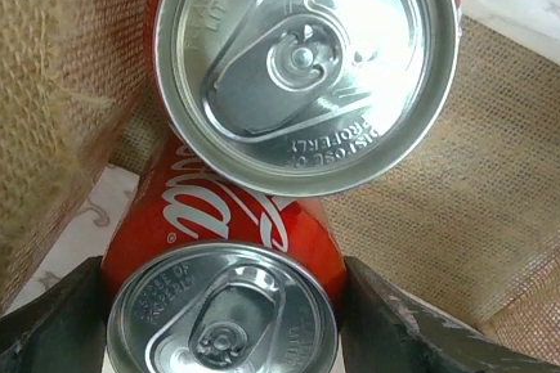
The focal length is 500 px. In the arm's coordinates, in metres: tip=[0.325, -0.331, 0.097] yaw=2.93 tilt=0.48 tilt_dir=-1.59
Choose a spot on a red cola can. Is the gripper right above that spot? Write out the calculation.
Red cola can: at (304, 34)
Where the gripper would land: (225, 264)
Gap right in the image ≈ 0.019 m
Gap up in the image ≈ 0.069 m
Image right, in the arm's axes = (cos(yaw), sin(yaw)) = (cos(2.93), sin(2.93)) = (-0.978, 0.210)
Image up, in the arm's axes = (-sin(yaw), cos(yaw)) = (-0.210, -0.978)
Move = gap right × image right + gap up × image up = 0.019 × (-0.978, 0.210) + 0.069 × (-0.210, -0.978) = (-0.033, -0.063) m
Target = tip + move = (0.325, -0.331) + (-0.033, -0.063) = (0.292, -0.394) m
Length of the move = √((-0.033)² + (-0.063)²) = 0.071 m
Lined up (within 0.02 m)? 0.071 ≥ 0.02, so no
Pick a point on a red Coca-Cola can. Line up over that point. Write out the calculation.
Red Coca-Cola can: at (223, 274)
Where the gripper would land: (225, 264)
Gap right in the image ≈ 0.004 m
Gap up in the image ≈ 0.019 m
Image right, in the arm's axes = (cos(yaw), sin(yaw)) = (cos(2.93), sin(2.93)) = (-0.978, 0.210)
Image up, in the arm's axes = (-sin(yaw), cos(yaw)) = (-0.210, -0.978)
Move = gap right × image right + gap up × image up = 0.004 × (-0.978, 0.210) + 0.019 × (-0.210, -0.978) = (-0.008, -0.018) m
Target = tip + move = (0.325, -0.331) + (-0.008, -0.018) = (0.317, -0.349) m
Length of the move = √((-0.008)² + (-0.018)²) = 0.01970 m
Lined up to begin with (within 0.02 m)? 0.01970 < 0.02, so yes
